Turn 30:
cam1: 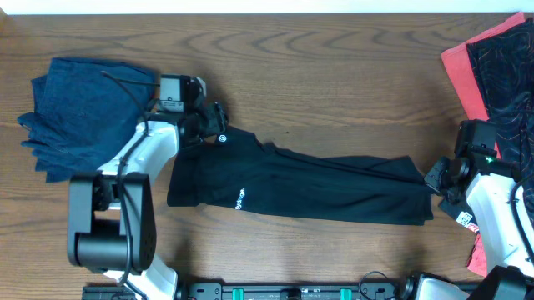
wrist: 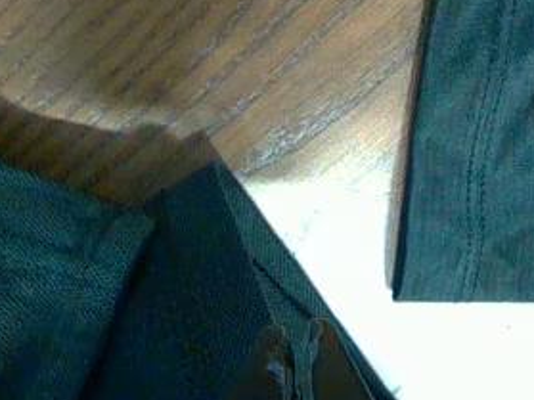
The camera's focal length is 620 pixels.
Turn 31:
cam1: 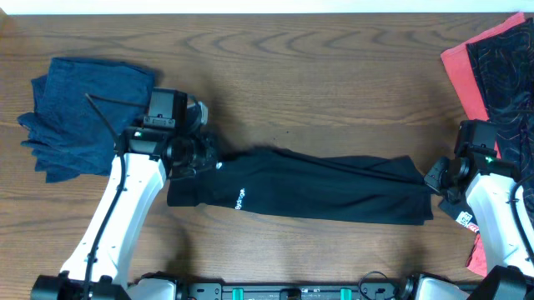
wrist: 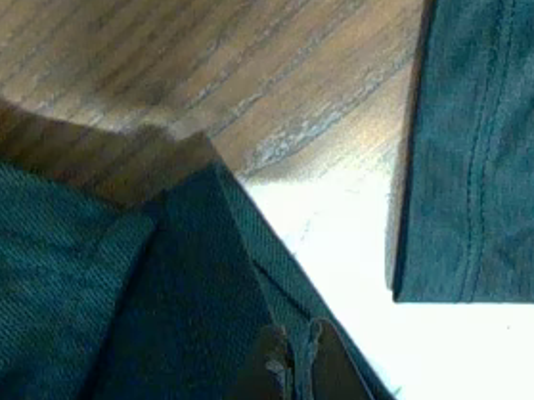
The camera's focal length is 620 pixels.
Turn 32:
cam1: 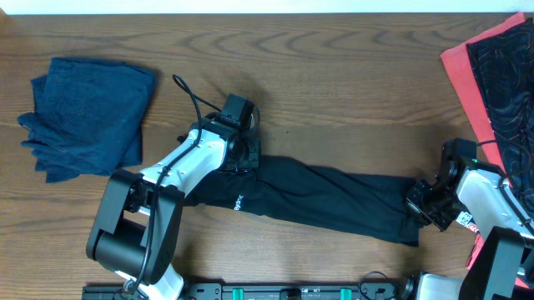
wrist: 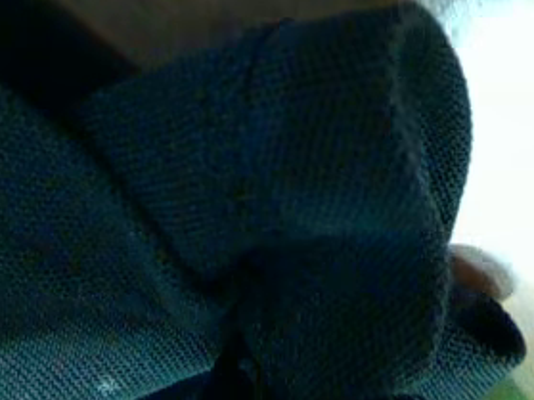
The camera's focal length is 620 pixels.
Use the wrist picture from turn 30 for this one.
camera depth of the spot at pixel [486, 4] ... 14.0cm
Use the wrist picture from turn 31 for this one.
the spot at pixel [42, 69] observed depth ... 14.7cm
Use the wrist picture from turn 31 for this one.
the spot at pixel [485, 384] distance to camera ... 17.0cm
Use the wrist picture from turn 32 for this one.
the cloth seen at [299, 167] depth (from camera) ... 7.0cm
